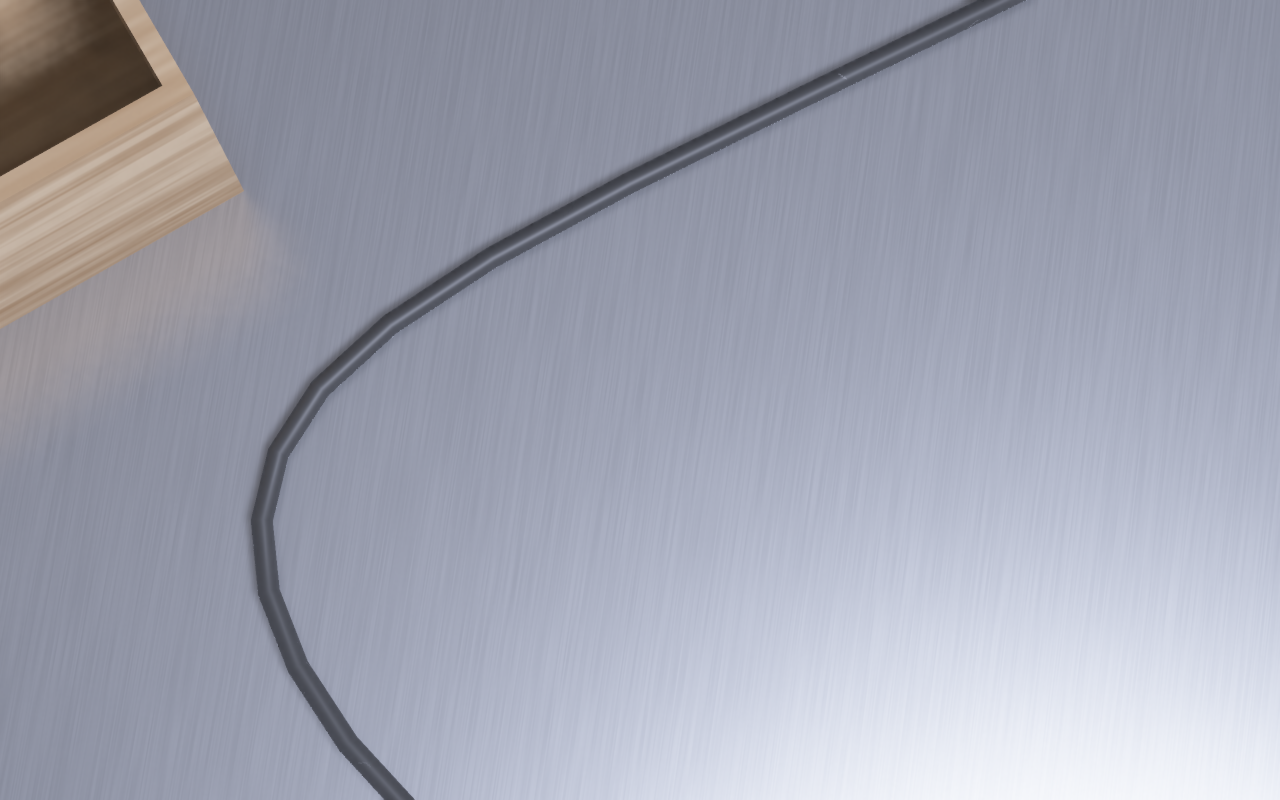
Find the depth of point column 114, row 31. Its depth is about 78.1 centimetres.
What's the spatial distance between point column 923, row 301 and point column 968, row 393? I get 2.5 centimetres.
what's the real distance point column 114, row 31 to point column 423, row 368 Just about 11.5 centimetres.
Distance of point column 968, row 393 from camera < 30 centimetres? No.
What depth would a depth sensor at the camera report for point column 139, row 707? About 75.4 centimetres.
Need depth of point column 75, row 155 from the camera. It's 68.8 centimetres away.
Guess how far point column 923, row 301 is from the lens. 77.1 centimetres or so.
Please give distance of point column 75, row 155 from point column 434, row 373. I'd say 11.9 centimetres.
